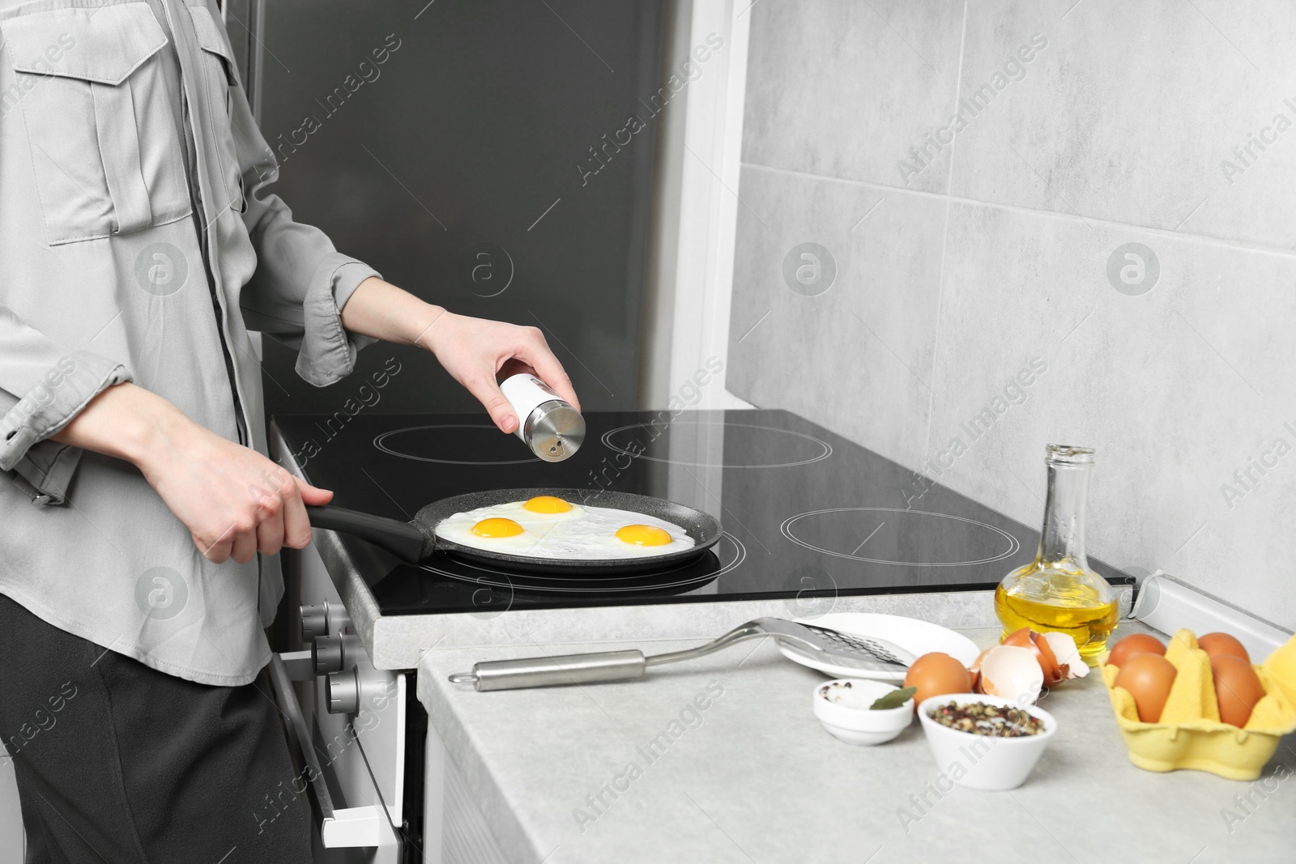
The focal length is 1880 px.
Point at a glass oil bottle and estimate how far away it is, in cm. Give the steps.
Pixel: (1062, 566)
Edge pixels: (1064, 444), (1080, 654)
Span in the image = √((1080 − 1064)² + (654 − 444)²) = 211 px
Physical span ≈ 15.0 cm
Distance = focal length × physical span / span in the image = 1880 × 15.0 / 211 = 133.6 cm
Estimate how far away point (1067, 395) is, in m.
1.632
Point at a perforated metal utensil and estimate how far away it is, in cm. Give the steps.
Pixel: (641, 665)
Edge pixels: (450, 676), (909, 653)
Span in the image = √((909 − 450)² + (676 − 653)²) = 460 px
Physical span ≈ 31.1 cm
Distance = focal length × physical span / span in the image = 1880 × 31.1 / 460 = 127.1 cm
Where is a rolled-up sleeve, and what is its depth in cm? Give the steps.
Pixel: (293, 268)
Edge pixels: (233, 90), (334, 380)
Span in the image = √((334 − 233)² + (380 − 90)²) = 307 px
Physical span ≈ 26.8 cm
Distance = focal length × physical span / span in the image = 1880 × 26.8 / 307 = 164.1 cm
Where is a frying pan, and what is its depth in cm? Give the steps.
Pixel: (434, 512)
Edge pixels: (314, 524), (722, 531)
Span in the image = √((722 − 314)² + (531 − 524)²) = 408 px
Physical span ≈ 30.8 cm
Distance = focal length × physical span / span in the image = 1880 × 30.8 / 408 = 141.9 cm
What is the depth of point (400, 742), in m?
1.361
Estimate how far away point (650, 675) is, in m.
1.293
